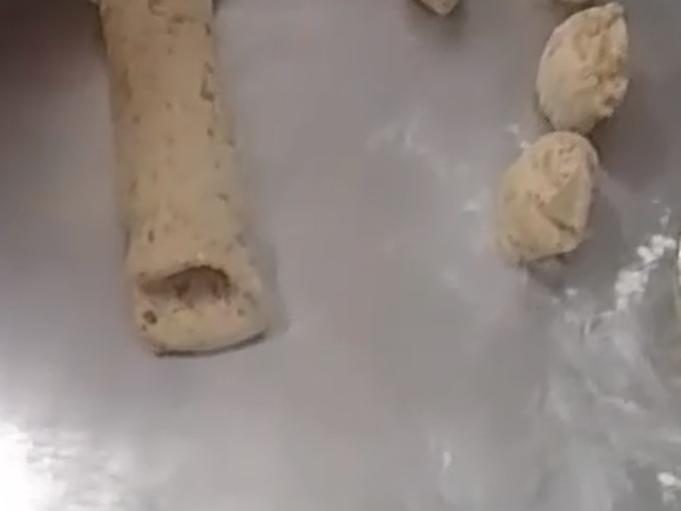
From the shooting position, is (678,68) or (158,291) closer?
(158,291)

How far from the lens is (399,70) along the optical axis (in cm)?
58.1

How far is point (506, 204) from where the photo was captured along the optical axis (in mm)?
530

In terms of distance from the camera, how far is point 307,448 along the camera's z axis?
1.592 ft

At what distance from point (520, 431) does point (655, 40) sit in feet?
1.138

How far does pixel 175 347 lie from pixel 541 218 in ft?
0.592

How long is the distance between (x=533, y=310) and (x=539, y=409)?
0.166 ft

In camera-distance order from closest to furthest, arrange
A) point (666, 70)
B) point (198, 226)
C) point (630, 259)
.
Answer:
point (198, 226)
point (630, 259)
point (666, 70)

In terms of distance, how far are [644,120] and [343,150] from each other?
0.308m

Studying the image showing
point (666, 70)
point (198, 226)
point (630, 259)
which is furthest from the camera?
point (666, 70)

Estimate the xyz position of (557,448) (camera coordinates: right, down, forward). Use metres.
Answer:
(0.096, 0.085, 0.490)

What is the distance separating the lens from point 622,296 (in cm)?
52.9

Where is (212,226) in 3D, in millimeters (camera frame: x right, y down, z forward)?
(-58, -13, 485)

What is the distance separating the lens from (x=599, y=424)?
1.637 feet

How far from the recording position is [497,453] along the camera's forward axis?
0.484 m

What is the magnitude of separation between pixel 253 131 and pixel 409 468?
19.4 centimetres

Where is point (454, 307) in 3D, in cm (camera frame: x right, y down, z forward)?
(5.5, 2.5, 52.4)

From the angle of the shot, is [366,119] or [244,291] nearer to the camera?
[244,291]

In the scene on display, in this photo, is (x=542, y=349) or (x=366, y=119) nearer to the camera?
(x=542, y=349)

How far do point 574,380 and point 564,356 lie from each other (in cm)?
1.2

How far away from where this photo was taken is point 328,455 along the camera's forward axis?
1.587 feet

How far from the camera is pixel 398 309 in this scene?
1.715 ft

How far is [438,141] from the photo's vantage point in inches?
22.22
